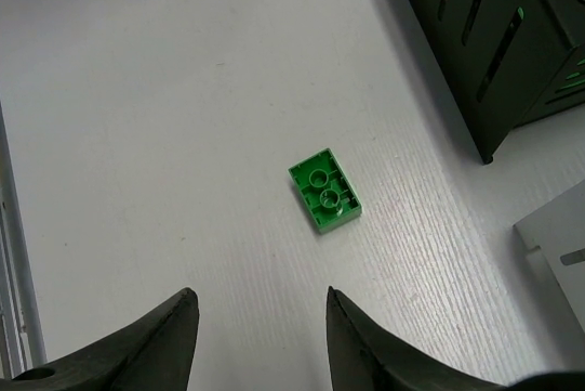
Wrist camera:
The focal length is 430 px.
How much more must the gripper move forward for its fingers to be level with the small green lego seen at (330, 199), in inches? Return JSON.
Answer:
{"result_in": 5.3}
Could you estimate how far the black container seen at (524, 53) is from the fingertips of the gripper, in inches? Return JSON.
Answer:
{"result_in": 6.6}
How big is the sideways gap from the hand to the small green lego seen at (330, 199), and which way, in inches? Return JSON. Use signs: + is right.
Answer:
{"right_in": 1.6}
